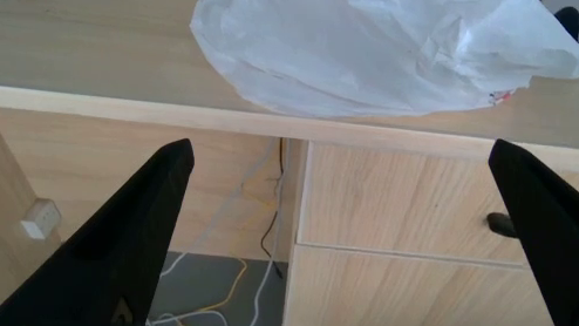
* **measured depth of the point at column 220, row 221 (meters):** 1.167
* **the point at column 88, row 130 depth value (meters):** 0.980
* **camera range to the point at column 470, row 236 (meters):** 0.359
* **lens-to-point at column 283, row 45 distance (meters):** 0.219
